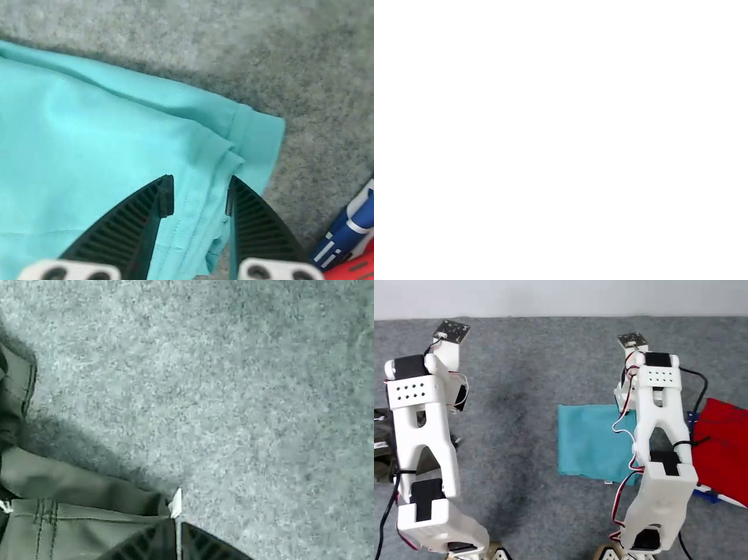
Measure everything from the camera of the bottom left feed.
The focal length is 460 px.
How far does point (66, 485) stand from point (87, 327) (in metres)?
0.078

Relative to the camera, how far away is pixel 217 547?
0.117 metres

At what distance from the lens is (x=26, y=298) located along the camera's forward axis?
0.232 meters

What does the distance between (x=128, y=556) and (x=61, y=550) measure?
0.102 metres

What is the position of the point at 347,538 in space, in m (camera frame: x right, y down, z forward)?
(0.083, 0.061, 0.230)

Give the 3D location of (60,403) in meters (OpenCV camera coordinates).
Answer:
(-0.064, -0.008, 0.237)

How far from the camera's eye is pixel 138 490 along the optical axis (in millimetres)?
228

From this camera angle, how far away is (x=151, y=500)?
22.9 centimetres

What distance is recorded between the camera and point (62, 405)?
0.778ft

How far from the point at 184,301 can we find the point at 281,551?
0.135 metres

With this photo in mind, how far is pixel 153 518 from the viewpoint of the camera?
216mm

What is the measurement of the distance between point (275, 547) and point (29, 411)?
0.145m

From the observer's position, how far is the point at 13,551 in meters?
0.204

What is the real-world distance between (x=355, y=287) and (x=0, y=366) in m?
0.171

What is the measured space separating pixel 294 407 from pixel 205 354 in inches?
1.99

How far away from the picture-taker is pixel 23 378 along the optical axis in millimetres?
232

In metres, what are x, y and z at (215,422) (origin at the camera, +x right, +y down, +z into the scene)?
(0.014, 0.001, 0.230)

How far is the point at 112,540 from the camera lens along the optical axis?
20.5 cm
